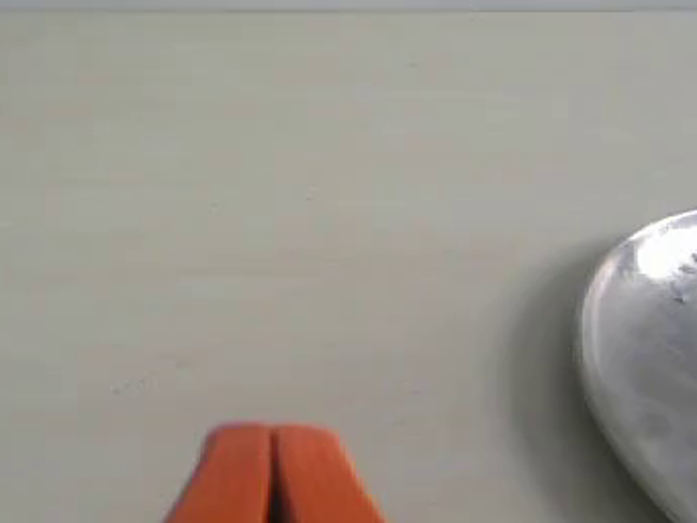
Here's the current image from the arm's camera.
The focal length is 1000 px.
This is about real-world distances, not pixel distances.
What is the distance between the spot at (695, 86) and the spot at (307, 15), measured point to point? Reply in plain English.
Measured in 3D, the distance from the spot at (695, 86) to the spot at (307, 15) is 9.5 in.
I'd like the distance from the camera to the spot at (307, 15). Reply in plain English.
From where the picture was taken, the spot at (307, 15) is about 25.8 in away.
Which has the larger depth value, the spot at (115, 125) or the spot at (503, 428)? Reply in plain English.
From the camera's viewpoint, the farther of the spot at (115, 125) and the spot at (503, 428) is the spot at (115, 125).
